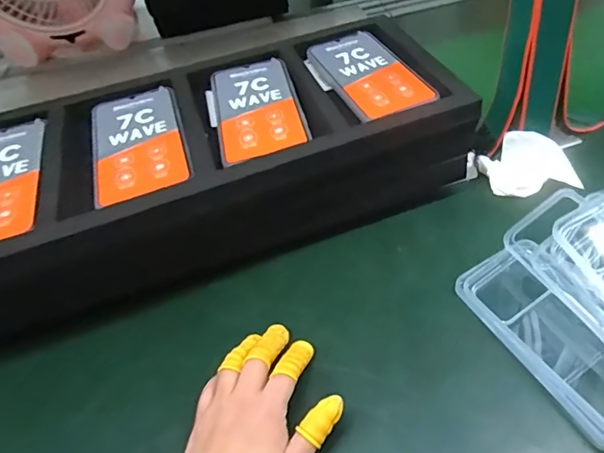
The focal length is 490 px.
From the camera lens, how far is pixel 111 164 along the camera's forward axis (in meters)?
0.45

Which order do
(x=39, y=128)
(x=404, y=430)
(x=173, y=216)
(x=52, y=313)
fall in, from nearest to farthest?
(x=404, y=430) → (x=173, y=216) → (x=52, y=313) → (x=39, y=128)

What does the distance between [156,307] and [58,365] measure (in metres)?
0.08

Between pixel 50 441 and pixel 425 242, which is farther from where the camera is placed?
pixel 425 242

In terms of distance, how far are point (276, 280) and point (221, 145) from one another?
0.13 metres

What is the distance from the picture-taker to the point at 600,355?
348 millimetres

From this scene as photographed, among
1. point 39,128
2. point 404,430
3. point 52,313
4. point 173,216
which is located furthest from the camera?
point 39,128

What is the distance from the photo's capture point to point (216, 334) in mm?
431

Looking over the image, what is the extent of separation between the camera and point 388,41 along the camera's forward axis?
1.706 ft

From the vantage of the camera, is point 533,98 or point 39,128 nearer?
point 533,98

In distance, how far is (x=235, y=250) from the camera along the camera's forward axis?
0.46 m

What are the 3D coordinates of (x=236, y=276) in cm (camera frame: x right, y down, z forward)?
(-5.6, 4.5, 47.0)

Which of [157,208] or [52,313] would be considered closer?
[157,208]

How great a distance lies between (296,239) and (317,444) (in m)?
0.19

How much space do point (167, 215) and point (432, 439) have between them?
25.8cm

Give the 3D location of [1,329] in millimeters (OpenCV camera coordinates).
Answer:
(-235, 80, 449)

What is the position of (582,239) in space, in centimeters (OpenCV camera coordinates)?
(22.8, 1.2, 36.7)

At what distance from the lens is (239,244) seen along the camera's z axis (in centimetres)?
45.5

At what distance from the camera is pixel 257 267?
0.47 meters

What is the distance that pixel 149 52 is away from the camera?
32.68 inches

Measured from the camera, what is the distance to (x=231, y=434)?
1.118 feet

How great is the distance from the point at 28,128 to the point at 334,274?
325 millimetres

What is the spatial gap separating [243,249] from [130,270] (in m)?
0.09
